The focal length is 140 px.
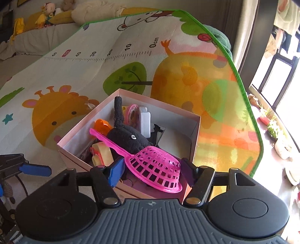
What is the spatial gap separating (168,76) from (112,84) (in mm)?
193

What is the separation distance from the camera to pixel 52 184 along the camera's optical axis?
0.200ft

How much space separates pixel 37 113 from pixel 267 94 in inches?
133.42

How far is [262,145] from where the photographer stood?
0.269 meters

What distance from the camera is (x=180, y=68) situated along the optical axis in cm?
33.1

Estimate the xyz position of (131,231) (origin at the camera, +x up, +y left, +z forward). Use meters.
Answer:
(-0.036, 0.007, 0.037)

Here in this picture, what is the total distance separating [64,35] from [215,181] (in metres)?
1.317

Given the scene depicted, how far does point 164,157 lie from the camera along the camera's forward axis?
0.586ft

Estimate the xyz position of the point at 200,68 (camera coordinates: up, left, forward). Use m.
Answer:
(0.145, -0.122, 0.316)

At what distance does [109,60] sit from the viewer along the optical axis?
0.467m

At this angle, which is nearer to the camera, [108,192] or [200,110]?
[108,192]

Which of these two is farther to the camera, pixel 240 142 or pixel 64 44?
pixel 64 44

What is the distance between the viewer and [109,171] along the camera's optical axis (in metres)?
0.097

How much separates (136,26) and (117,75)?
0.785 ft

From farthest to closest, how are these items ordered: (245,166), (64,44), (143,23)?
1. (64,44)
2. (143,23)
3. (245,166)

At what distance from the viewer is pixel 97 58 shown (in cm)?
49.7

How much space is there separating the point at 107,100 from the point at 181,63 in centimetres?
21.0

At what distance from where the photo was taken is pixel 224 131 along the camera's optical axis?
305 millimetres

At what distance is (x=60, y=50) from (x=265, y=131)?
2450 mm

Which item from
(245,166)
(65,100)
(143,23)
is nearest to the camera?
(245,166)

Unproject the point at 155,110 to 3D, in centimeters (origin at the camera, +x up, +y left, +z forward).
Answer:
(3.6, -0.9, 30.7)

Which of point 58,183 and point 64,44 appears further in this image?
point 64,44

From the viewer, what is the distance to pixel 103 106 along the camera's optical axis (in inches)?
10.66
